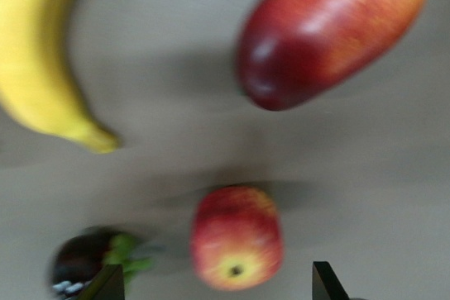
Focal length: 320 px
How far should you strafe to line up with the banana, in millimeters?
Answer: left 114 mm
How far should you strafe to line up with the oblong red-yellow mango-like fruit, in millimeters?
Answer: right 55 mm
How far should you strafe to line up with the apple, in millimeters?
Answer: right 7 mm
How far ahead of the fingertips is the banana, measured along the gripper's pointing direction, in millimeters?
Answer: 27 mm
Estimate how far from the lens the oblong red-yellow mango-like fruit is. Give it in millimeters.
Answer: 146 mm
